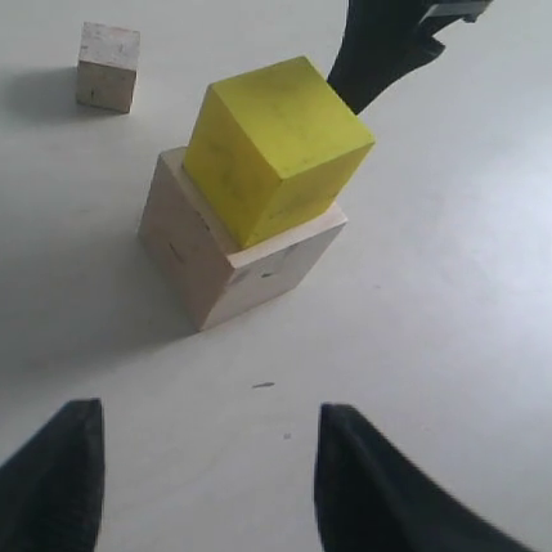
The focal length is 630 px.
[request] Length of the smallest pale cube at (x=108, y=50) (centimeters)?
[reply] 5.3 centimeters
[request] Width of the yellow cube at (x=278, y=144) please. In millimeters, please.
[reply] 81 millimeters
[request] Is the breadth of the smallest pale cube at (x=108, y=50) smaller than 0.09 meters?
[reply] yes
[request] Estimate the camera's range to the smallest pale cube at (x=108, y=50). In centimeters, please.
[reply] 42.6 centimeters
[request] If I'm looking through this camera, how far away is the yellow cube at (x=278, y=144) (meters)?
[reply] 0.281 meters
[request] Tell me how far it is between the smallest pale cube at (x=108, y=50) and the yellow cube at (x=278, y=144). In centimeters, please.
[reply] 19.9 centimeters
